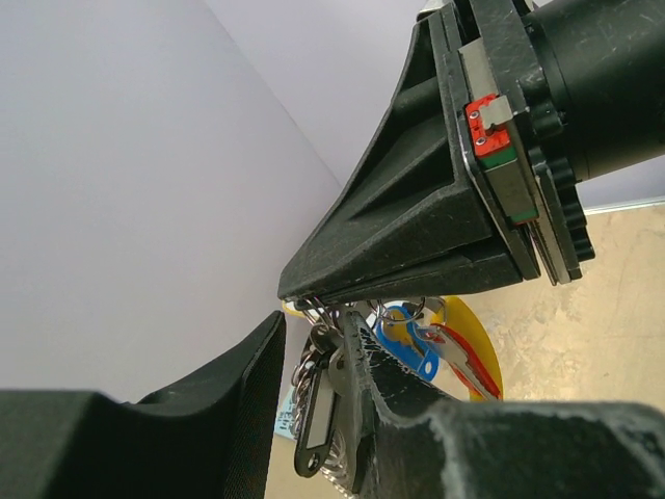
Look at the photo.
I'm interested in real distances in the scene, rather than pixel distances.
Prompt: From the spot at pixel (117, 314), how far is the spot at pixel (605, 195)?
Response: about 79.0 centimeters

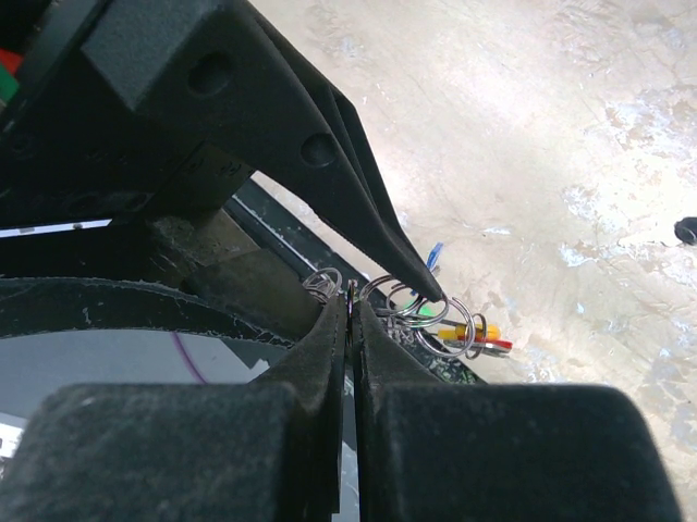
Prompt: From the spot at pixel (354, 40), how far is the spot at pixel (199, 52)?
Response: about 44.7 centimeters

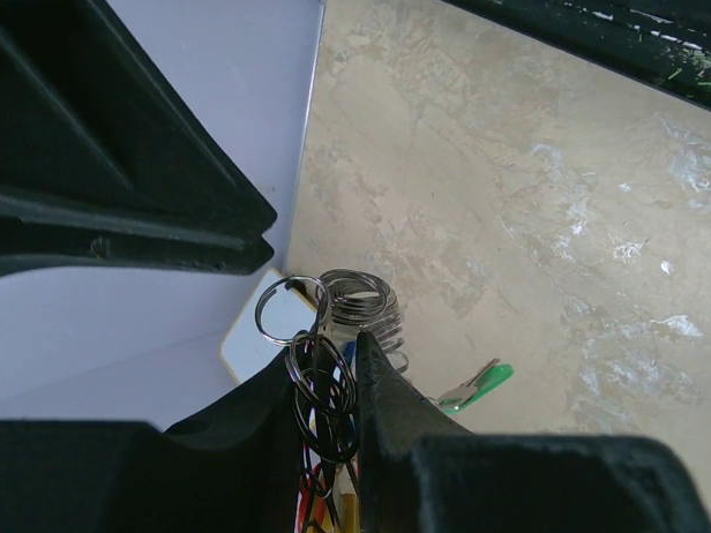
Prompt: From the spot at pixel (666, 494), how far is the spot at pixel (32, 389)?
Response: about 99.8 centimeters

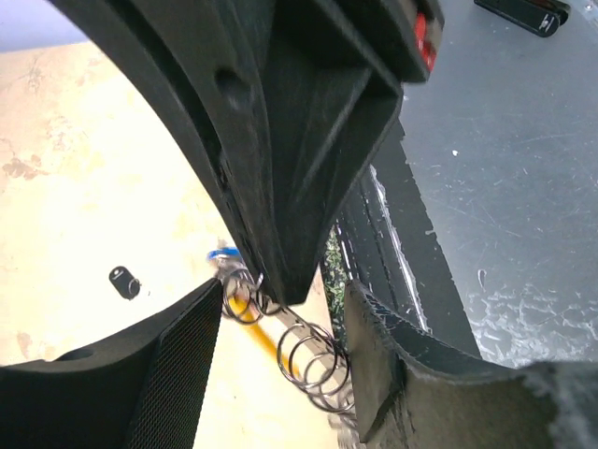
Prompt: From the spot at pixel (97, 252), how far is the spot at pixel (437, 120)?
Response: about 48.6 centimeters

